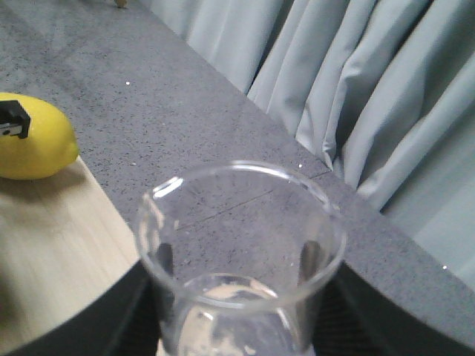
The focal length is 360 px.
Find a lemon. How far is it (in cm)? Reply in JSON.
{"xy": [37, 156], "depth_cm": 26.9}
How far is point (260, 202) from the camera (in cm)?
10.8
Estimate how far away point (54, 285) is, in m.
0.24
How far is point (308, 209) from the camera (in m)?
0.10
